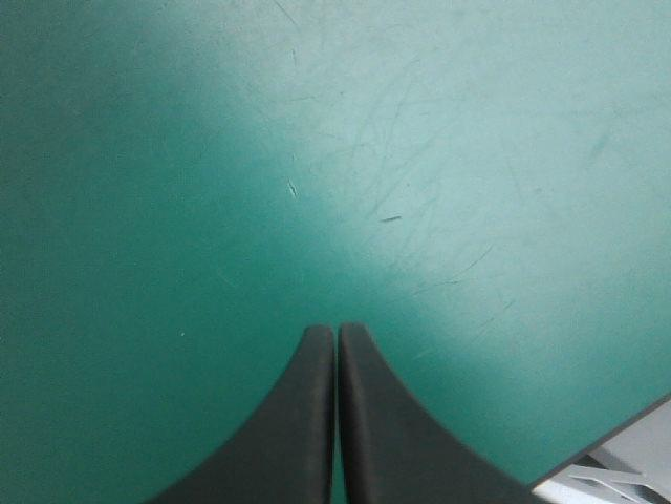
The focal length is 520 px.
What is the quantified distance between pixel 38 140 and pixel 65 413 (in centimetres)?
13.5

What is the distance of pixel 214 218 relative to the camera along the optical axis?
24.9cm

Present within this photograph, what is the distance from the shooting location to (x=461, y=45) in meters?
0.241

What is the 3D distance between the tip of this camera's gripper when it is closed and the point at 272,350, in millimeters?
127

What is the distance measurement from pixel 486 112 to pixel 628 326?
0.362 feet

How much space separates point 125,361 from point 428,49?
20.5 centimetres

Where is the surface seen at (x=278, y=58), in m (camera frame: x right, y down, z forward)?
(-0.025, -0.081, 0.251)

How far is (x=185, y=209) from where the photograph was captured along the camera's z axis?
25.1 centimetres

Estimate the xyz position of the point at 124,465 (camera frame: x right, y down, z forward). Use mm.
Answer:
(-97, 112, 245)

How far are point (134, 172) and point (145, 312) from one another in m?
0.068

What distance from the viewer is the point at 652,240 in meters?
0.224

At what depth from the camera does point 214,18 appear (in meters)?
0.256

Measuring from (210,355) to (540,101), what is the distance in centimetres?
19.1

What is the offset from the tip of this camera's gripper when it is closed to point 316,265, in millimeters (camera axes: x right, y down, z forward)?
(-9, -13, 121)

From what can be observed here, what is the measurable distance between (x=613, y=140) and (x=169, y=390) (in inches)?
9.09

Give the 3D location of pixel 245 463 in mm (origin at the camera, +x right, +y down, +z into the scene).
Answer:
(-11, 30, 67)

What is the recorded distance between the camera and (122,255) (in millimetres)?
253

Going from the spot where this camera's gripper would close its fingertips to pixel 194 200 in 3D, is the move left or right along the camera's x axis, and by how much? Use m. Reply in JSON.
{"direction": "left", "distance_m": 0.068}

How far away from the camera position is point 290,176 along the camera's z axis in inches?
9.68

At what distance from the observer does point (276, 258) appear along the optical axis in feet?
0.800

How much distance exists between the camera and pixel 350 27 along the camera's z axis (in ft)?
0.812

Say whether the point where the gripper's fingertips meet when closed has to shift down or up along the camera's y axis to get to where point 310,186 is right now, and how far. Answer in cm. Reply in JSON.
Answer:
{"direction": "up", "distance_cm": 5.0}
